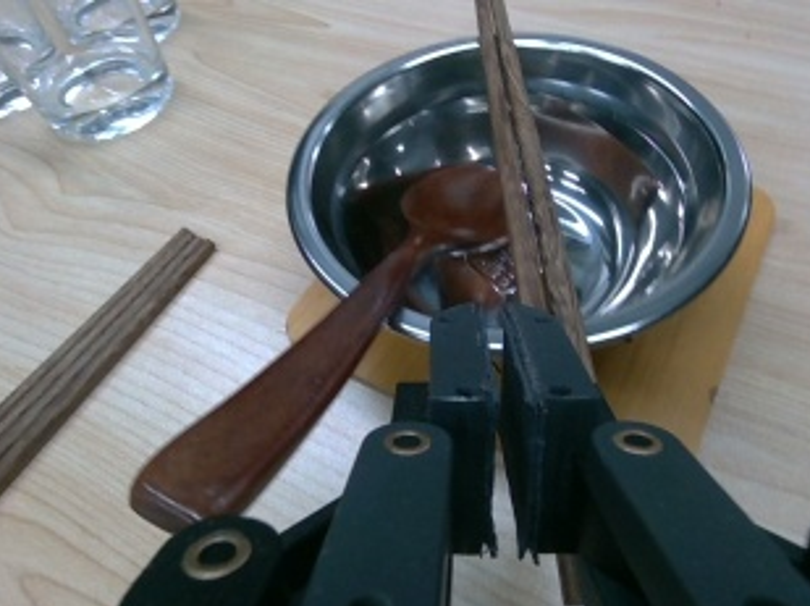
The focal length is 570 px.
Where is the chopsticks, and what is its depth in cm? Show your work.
Position in the image: (525, 169)
Endpoints: (505, 198), (549, 188)
Size in pixels = sqrt((549 - 505)^2 + (198 - 188)^2) = 45 px
True size: about 1.3 cm
Depth = focal length * true size / size in pixels = 570 * 1.3 / 45 = 16.5 cm
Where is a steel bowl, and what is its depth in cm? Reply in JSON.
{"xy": [675, 119], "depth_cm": 18.5}
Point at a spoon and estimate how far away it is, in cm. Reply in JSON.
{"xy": [321, 355], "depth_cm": 11.5}
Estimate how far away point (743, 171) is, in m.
0.16
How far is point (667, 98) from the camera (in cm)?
18.6
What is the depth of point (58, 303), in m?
0.22
